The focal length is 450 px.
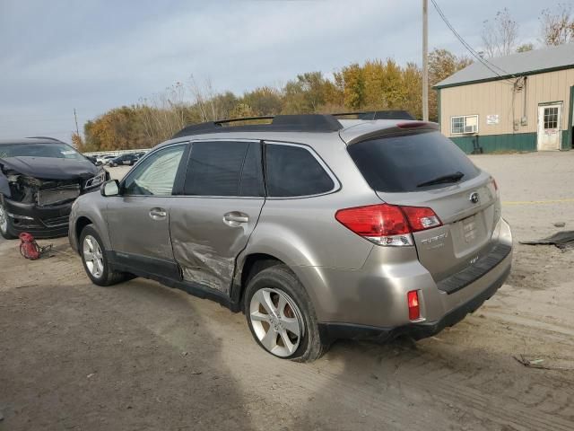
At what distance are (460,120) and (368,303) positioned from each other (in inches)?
951

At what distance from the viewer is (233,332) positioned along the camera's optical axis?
13.0 ft

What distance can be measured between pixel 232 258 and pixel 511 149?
2261 cm

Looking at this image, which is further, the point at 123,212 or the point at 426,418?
the point at 123,212

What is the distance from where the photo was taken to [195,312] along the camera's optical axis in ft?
14.7

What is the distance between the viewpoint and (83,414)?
2922 mm

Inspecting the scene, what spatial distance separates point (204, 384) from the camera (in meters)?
3.19

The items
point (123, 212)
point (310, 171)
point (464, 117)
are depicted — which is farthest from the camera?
point (464, 117)

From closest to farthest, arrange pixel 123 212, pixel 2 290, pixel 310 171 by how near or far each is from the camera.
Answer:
1. pixel 310 171
2. pixel 123 212
3. pixel 2 290

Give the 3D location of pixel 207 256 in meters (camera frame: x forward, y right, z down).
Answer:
(3.78, -0.67, 0.34)

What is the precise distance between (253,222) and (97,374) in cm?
165

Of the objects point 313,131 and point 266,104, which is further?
point 266,104

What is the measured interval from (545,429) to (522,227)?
468cm

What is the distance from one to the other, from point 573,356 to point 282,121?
2.72 meters

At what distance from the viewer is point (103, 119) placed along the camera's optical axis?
6881 centimetres

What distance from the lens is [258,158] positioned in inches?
139

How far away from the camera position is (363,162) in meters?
2.98

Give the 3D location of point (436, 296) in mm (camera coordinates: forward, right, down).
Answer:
(2797, 932, 507)

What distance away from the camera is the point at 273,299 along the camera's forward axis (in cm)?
343

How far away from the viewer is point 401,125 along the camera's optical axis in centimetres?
334

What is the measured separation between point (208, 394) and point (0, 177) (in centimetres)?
703

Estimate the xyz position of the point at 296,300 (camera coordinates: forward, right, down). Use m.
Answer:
(3.15, 0.07, 0.60)

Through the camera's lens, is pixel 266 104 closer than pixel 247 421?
No
